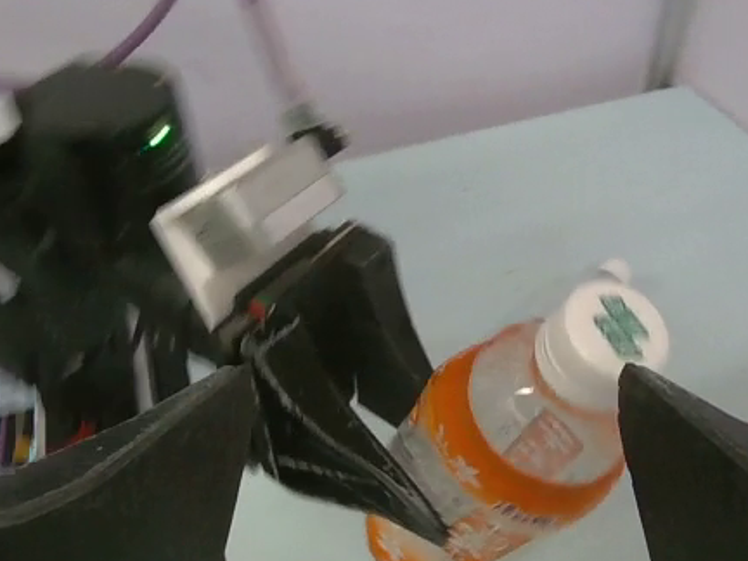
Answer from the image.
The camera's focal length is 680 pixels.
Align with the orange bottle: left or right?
It's right for the orange bottle.
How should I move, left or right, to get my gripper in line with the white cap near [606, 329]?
My answer: right.
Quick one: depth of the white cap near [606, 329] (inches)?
The depth is 6.8in.
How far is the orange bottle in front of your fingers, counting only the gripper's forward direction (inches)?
Approx. 0.5in.
